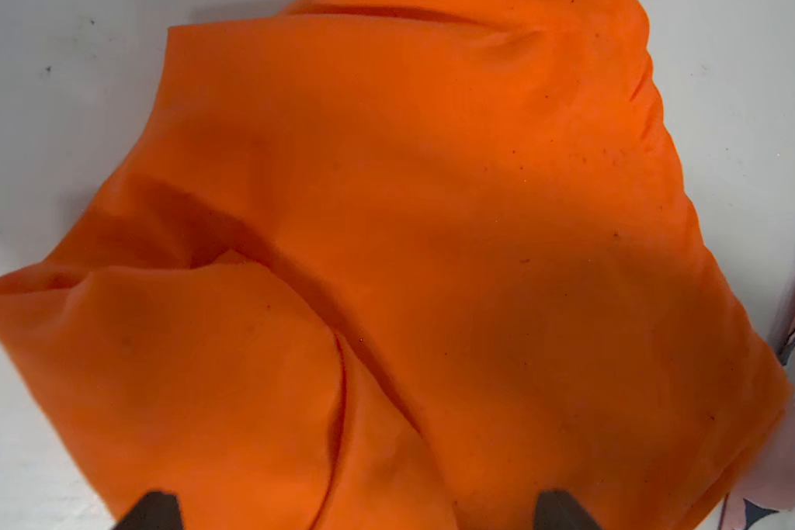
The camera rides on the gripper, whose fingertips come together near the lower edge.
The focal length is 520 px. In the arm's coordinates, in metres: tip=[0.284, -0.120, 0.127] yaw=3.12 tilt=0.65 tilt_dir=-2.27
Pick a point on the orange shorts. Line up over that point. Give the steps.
Orange shorts: at (414, 213)
Spot straight below the gripper: (251, 387)
Error right in the image ≈ 0.073 m
Error up in the image ≈ 0.056 m
Image right, in the arm's axes = (cos(yaw), sin(yaw)) = (cos(3.12), sin(3.12)) = (-1.000, 0.022)
Image up, in the arm's axes = (-sin(yaw), cos(yaw)) = (-0.022, -1.000)
Move = error right · image right + error up · image up = 0.073 · (-1.000, 0.022) + 0.056 · (-0.022, -1.000) = (-0.074, -0.054) m
Goal = tip + move = (0.284, -0.120) + (-0.074, -0.054) = (0.210, -0.174) m
Distance to move = √((-0.074)² + (-0.054)²) = 0.092 m
Lined up before the move (within 0.02 m)? 0.092 ≥ 0.02, so no
